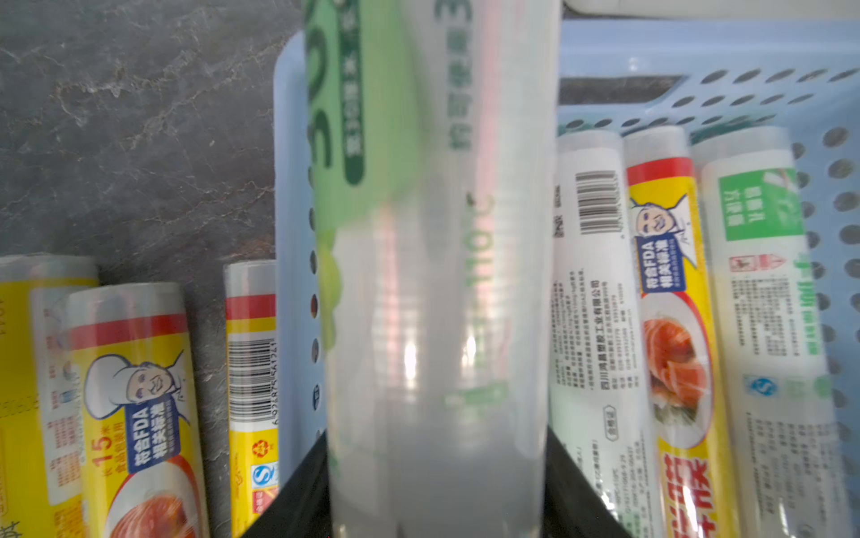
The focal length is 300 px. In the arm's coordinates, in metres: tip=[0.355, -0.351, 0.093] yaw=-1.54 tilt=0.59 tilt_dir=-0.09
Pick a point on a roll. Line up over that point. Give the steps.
Roll: pixel (126, 326)
Where the gripper would land: (422, 371)
Offset right in the picture ≈ -0.135 m
Offset up in the picture ≈ 0.028 m
Picture right, in the arm's axes = (cos(yaw), sin(yaw)) = (cos(-1.54), sin(-1.54)) = (0.031, -1.000)
Picture up, in the arm's axes = (-sin(yaw), cos(yaw)) = (1.000, 0.031)
Move = offset right * picture right + offset up * picture up = -0.135 * (0.031, -1.000) + 0.028 * (1.000, 0.031) = (0.024, 0.136) m
New position = tip + move = (0.355, -0.351) + (0.024, 0.136) = (0.379, -0.215) m
Distance to move = sqrt(0.024^2 + 0.136^2) = 0.138 m
Already lined up (within 0.02 m)? 0.138 >= 0.02, so no
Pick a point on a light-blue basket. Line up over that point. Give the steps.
Light-blue basket: pixel (715, 77)
Where the gripper would land: (422, 371)
Offset right in the picture ≈ 0.113 m
Offset up in the picture ≈ 0.121 m
Picture right, in the arm's axes = (cos(yaw), sin(yaw)) = (cos(-1.54), sin(-1.54)) = (0.031, -1.000)
Picture up, in the arm's axes = (-sin(yaw), cos(yaw)) = (1.000, 0.031)
Move = offset right * picture right + offset up * picture up = 0.113 * (0.031, -1.000) + 0.121 * (1.000, 0.031) = (0.125, -0.109) m
New position = tip + move = (0.355, -0.351) + (0.125, -0.109) = (0.480, -0.460) m
Distance to move = sqrt(0.125^2 + (-0.109)^2) = 0.166 m
Already lined up (within 0.02 m)? 0.166 >= 0.02, so no
